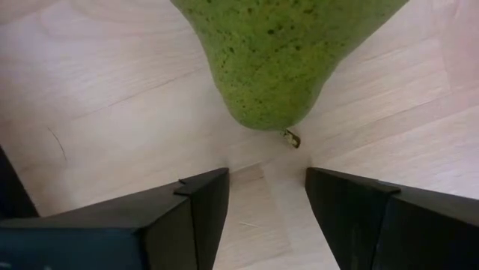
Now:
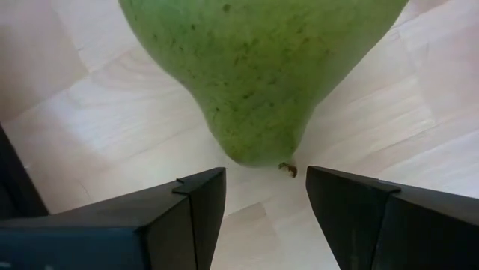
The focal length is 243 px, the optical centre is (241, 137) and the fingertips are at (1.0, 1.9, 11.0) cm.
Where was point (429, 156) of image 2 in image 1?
[439, 125]
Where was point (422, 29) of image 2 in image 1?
out of view
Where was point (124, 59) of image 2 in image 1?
out of view
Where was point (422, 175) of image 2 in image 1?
[429, 144]
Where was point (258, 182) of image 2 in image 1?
[260, 143]
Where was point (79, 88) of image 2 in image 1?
[54, 14]
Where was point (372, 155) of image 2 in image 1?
[381, 120]
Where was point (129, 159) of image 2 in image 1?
[113, 105]
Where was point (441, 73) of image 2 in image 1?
[466, 37]
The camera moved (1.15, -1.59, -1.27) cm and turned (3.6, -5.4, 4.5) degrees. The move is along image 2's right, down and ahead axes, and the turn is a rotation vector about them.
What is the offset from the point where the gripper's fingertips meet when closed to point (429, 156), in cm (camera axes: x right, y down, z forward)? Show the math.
Match in image 1: (439, 125)
Lens distortion: small
With the camera's turn undone = (439, 125) rotated by (-3.6, 5.4, -4.5) degrees = (478, 122)
Parallax in x = 478 − 429 = 49 px
Pixels from centre = 478 − 241 = 237 px
Depth = (focal length × move right − pixels from centre × move ahead) / parallax = (243 × 1.15 − 237 × (-1.27)) / 49 = (279.45 − (-300.99)) / 49 = 580.44 / 49 = 11.8 cm
Right of the camera ≈ 9.3 cm
Down from the camera ≈ 0.9 cm
Offset = (right, down, depth) − fingertips = (9.3, 0.9, 11.8) − (1.0, 1.9, 11.0) = (8.3, -1.0, 0.8) cm
Between the fingers? no
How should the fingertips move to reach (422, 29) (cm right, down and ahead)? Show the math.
Match in image 1: out of view, so can't triangulate
Estimated depth ≈ 10.9 cm
Right of the camera = (x − centre x) × depth / focal length = (422 − 241) × 10.9 / 243 = 8.1 cm
Down from the camera = (y − centre y) × depth / focal length = (29 − 137) × 10.9 / 243 = -4.8 cm
Offset = (right, down, depth) − fingertips = (8.1, -4.8, 10.9) − (1.0, 1.9, 11.0) = (7.1, -6.7, -0.1) cm
Between the fingers? no
